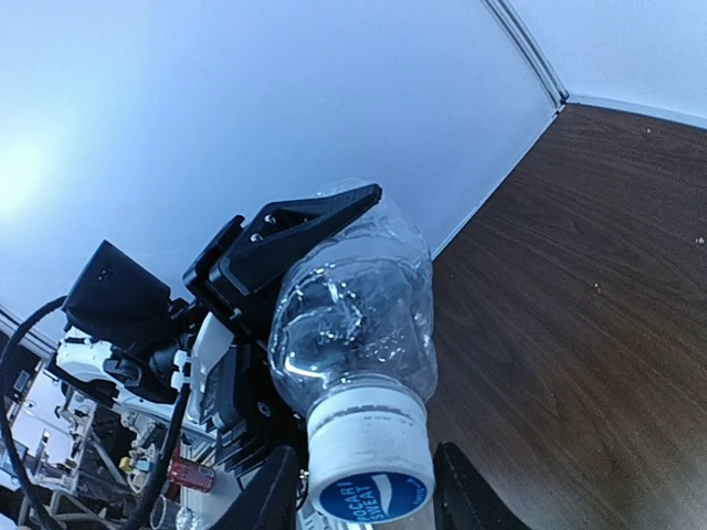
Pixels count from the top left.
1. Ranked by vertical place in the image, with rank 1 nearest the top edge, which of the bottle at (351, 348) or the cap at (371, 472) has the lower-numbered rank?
the bottle
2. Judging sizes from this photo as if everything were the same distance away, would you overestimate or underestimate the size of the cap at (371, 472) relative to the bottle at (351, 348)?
overestimate
